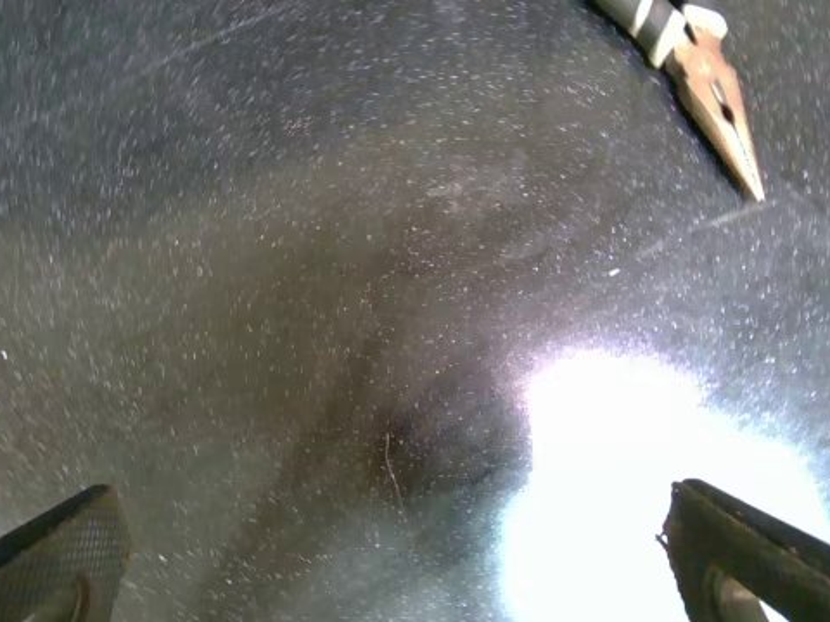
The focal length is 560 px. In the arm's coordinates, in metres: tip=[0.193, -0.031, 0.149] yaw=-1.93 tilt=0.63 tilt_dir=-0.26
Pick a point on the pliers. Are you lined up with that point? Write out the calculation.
Pliers: pixel (706, 78)
Spot straight below the gripper: (428, 451)
Offset right in the picture ≈ 0.112 m
Offset up in the picture ≈ 0.152 m
Picture right, in the arm's axes = (cos(yaw), sin(yaw)) = (cos(-1.93), sin(-1.93)) = (-0.352, -0.936)
Picture up, in the arm's axes = (-sin(yaw), cos(yaw)) = (0.936, -0.352)
Move = offset right × picture right + offset up × picture up = 0.112 × (-0.352, -0.936) + 0.152 × (0.936, -0.352) = (0.103, -0.158) m
Target = tip + move = (0.193, -0.031) + (0.103, -0.158) = (0.296, -0.189) m
Length of the move = √(0.103² + (-0.158)²) = 0.189 m
Lined up (within 0.02 m)? 0.189 ≥ 0.02, so no
